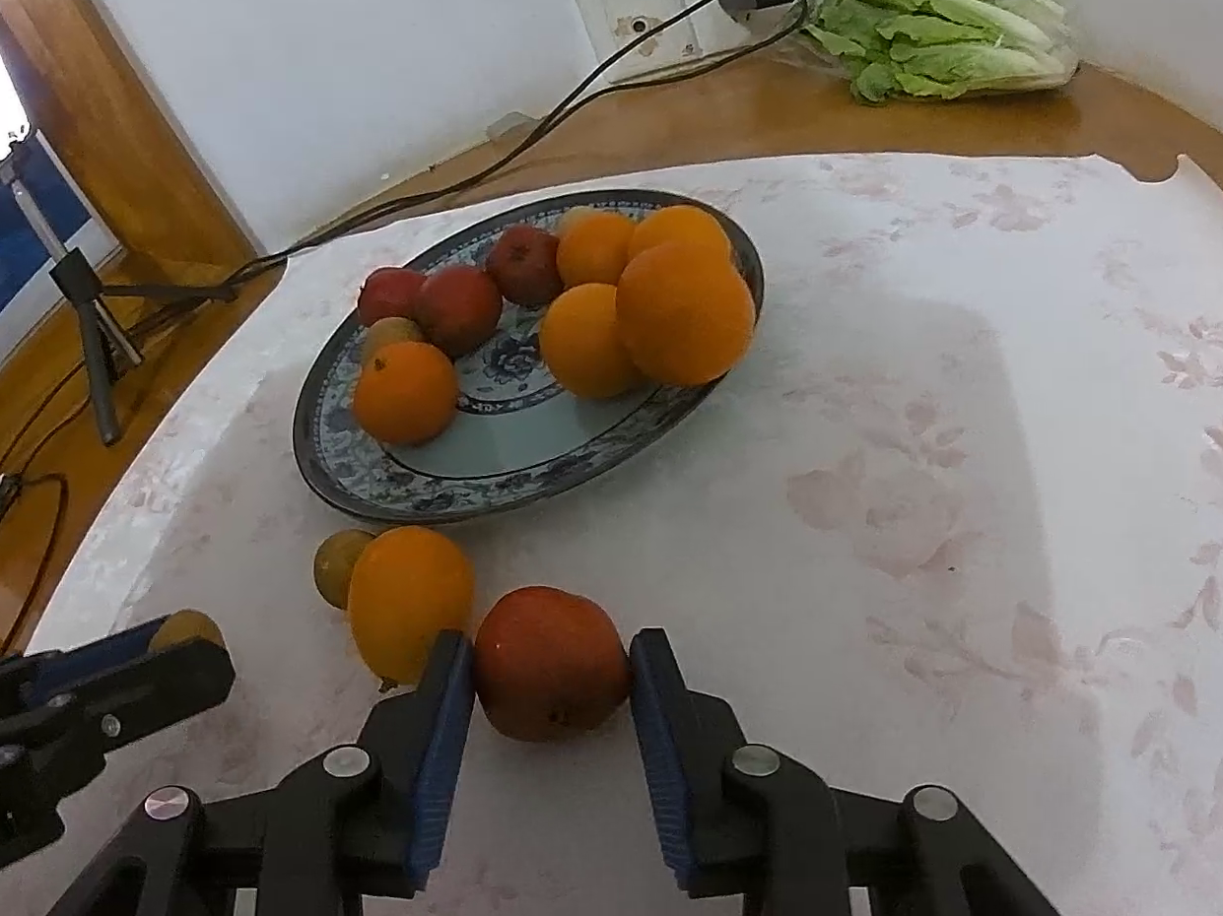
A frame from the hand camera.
Prompt: Suppose the red fruit located at (x=457, y=302) got nudged directly away from the orange located at (x=682, y=307). Would it move to the right or left in the image?
Response: left

Prompt: On a slide of this picture viewed from its printed side, which way from the orange located at (x=682, y=307) is the red fruit located at (x=457, y=302), left or right?
Response: left

Prompt: Would the red fruit located at (x=457, y=302) need a longer hook than the orange located at (x=682, y=307) to pull it in to the camera?
Response: yes

Prompt: If a photographer sorted just the red fruit located at (x=457, y=302) and the orange located at (x=682, y=307) into near and far layers, would the red fruit located at (x=457, y=302) go in the foreground or the background?
Response: the background

